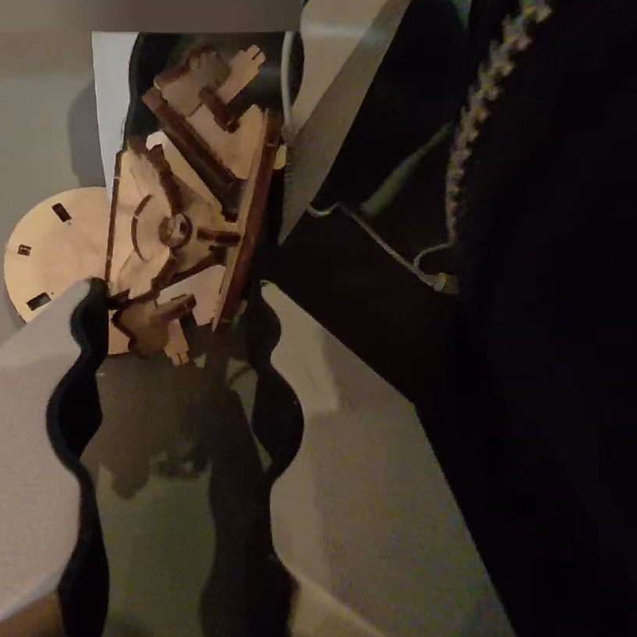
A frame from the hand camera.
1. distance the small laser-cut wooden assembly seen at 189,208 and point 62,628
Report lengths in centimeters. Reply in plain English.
About 8.3 centimetres.
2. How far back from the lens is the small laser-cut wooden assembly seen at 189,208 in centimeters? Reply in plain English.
Maybe 12.4 centimetres.
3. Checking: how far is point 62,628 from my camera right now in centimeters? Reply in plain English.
Its depth is about 6.2 centimetres.
